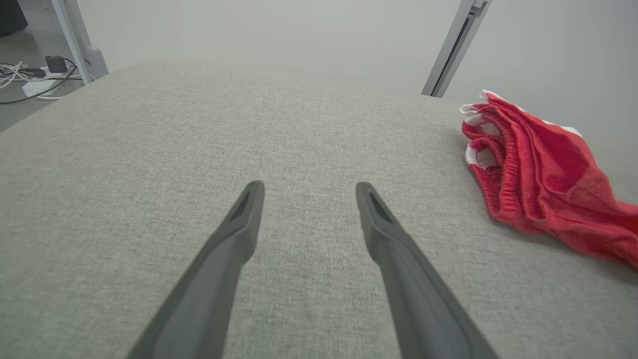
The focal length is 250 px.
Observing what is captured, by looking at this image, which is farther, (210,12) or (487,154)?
(210,12)

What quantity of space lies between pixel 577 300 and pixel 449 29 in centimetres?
64.5

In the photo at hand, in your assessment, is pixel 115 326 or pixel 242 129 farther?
pixel 242 129

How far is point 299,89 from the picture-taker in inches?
13.22

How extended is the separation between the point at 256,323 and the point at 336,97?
0.28 metres

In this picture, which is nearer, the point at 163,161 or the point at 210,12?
the point at 163,161

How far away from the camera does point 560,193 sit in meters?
0.17

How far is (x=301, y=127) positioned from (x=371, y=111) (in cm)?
10.6

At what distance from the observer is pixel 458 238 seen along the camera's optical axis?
0.18 metres

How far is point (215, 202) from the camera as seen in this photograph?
170 mm

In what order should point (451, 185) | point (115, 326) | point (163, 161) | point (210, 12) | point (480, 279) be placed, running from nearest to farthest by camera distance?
1. point (115, 326)
2. point (480, 279)
3. point (163, 161)
4. point (451, 185)
5. point (210, 12)

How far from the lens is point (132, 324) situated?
114 millimetres

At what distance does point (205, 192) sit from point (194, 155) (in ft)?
0.15

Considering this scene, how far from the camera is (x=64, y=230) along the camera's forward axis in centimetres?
14.2

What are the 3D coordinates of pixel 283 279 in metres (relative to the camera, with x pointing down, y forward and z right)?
(0.063, 0.139, -0.021)

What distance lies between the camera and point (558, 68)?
632 millimetres

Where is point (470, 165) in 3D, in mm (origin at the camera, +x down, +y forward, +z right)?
(-4, 233, 143)

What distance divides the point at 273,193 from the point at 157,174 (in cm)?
8.9

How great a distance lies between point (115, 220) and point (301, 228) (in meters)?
0.12

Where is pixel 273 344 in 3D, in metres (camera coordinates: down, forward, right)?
(0.086, 0.117, -0.023)

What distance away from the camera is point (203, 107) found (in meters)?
0.27

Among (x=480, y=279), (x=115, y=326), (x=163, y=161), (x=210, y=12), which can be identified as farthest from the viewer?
(x=210, y=12)

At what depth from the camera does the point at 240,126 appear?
0.24 metres
